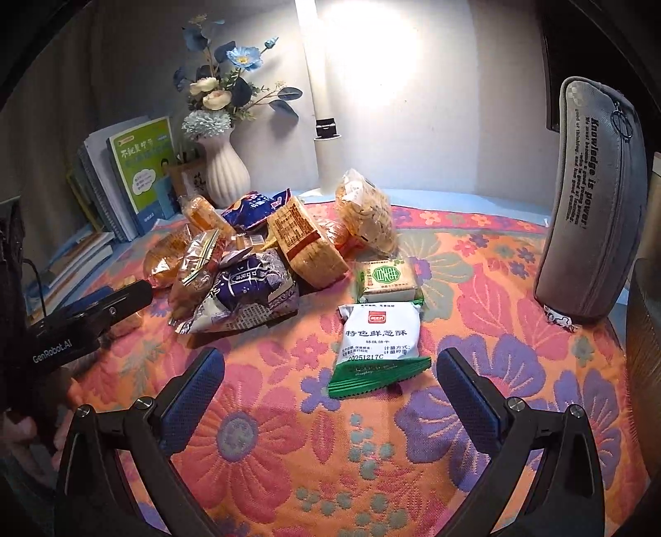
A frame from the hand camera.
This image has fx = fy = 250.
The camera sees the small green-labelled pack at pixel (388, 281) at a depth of 0.21 meters.
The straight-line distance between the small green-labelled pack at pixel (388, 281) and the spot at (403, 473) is 0.15 meters.
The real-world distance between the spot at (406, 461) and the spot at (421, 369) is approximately 0.06 meters.
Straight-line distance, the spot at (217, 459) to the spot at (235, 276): 0.14 meters.
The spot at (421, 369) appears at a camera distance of 0.15 meters.
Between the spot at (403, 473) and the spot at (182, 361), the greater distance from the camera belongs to the spot at (182, 361).
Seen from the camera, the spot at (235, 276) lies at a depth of 0.19 meters.
